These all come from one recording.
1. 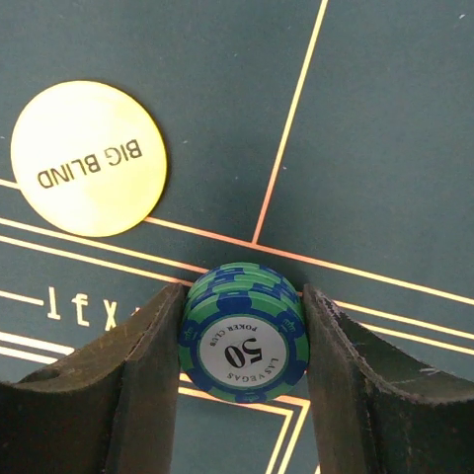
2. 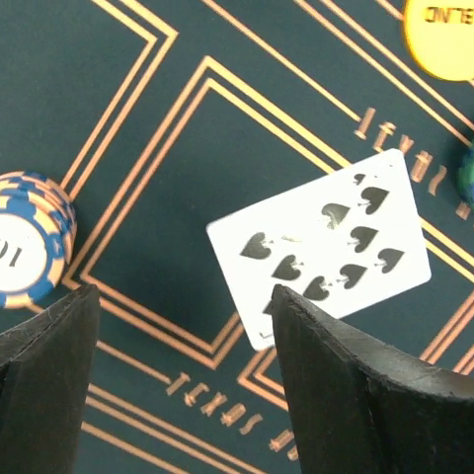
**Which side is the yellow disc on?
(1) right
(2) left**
(1)

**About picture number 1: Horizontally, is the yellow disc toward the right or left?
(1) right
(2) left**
(2)

